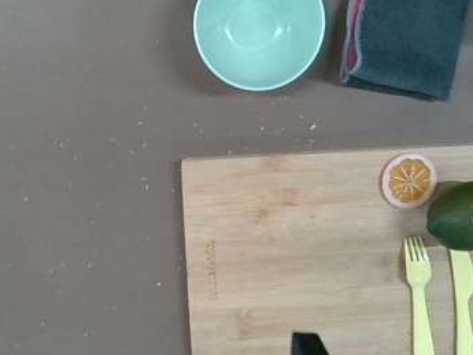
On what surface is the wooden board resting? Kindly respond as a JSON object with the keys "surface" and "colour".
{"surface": "flat tabletop", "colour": "greyish brown"}

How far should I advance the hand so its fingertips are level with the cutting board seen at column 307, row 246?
38.9 cm

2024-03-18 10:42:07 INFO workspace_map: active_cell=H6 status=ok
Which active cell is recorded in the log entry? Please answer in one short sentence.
The recorded active cell is H6.

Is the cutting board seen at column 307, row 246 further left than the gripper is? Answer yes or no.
No

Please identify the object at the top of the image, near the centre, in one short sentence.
The object is a light mint-green bowl.

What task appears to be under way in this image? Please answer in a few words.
Arranging or handling kitchen items

